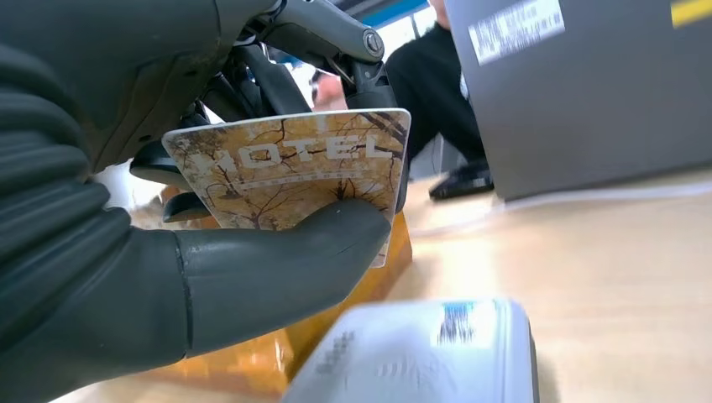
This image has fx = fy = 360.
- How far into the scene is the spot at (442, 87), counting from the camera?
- around 70.3 cm
